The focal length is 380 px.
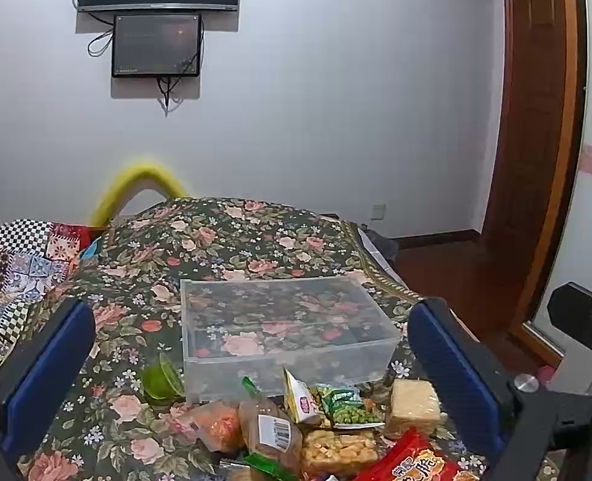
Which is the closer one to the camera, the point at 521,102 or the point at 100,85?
the point at 100,85

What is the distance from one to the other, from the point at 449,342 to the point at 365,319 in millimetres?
428

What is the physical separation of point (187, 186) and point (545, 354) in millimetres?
1798

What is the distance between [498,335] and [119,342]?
5.320 feet

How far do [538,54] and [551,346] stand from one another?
5.286ft

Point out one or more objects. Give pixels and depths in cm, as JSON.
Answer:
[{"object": "floral cloth", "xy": [129, 459], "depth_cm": 29.4}]

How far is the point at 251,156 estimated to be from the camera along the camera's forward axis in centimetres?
179.7

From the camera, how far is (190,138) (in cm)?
166.0

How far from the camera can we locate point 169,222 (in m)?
0.855

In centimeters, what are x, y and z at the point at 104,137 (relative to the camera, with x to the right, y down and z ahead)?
(-87.3, -46.1, 152.1)

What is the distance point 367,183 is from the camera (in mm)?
2079

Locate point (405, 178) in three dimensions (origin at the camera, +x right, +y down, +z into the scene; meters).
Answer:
(0.657, -0.351, 2.158)

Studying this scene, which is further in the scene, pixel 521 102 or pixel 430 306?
pixel 521 102

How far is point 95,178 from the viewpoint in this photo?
1.575 m

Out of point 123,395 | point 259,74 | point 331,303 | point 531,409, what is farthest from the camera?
point 259,74

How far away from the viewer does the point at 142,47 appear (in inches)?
53.28

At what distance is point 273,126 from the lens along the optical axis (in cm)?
176.9

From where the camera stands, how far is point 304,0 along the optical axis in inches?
61.24
